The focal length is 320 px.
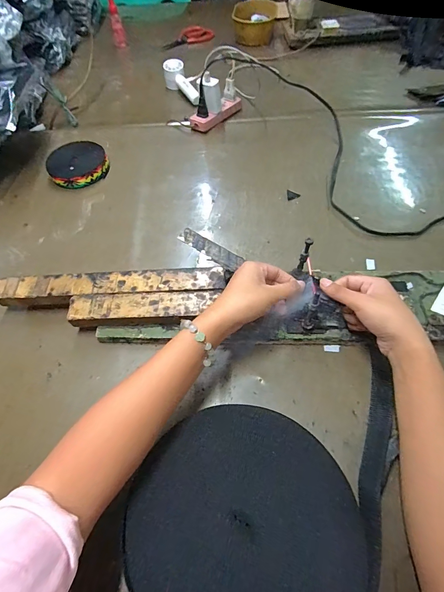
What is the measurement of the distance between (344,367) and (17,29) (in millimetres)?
803

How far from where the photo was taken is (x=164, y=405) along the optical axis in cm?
31.2

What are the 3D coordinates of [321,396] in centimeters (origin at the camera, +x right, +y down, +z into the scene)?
(12.4, 12.6, 40.0)

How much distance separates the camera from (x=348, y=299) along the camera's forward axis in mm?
362

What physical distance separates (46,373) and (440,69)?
114.2 centimetres

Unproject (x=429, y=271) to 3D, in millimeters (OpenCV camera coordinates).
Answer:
(301, -36, 465)

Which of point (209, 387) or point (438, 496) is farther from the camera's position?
point (209, 387)

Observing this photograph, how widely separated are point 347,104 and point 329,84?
0.110 metres

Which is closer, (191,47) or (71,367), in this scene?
(71,367)

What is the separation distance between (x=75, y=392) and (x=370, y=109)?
86.4 centimetres

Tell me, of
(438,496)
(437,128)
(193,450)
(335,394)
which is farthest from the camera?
(437,128)

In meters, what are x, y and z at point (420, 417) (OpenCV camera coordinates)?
(0.193, 0.118, 0.312)

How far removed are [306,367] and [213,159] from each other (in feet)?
1.476

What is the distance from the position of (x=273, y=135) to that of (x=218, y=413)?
1.899 ft

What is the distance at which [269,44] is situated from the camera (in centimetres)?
94.6

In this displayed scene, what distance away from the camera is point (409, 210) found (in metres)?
0.542

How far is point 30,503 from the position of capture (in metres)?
0.240

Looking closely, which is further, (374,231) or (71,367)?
(374,231)

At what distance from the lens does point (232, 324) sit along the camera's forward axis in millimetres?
345

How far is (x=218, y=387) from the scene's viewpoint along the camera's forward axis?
40.8 centimetres

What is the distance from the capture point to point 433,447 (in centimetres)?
29.8

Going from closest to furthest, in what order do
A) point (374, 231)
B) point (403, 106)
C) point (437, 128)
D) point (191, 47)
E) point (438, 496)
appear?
point (438, 496), point (374, 231), point (437, 128), point (403, 106), point (191, 47)

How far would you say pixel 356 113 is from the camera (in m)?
0.759
